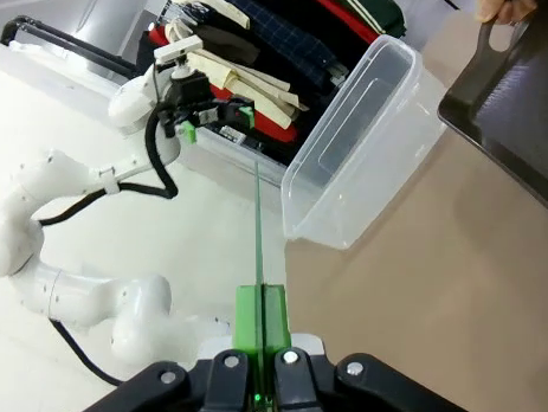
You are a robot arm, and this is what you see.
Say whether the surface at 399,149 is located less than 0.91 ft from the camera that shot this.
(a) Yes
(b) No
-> (b)
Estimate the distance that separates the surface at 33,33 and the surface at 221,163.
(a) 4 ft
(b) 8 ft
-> (a)
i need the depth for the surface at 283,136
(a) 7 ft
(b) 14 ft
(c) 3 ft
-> (a)
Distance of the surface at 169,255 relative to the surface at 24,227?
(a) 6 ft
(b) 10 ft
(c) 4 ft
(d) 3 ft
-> (c)
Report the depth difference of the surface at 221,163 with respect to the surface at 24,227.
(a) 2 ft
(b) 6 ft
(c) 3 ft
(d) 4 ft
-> (d)
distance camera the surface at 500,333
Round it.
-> 1 ft
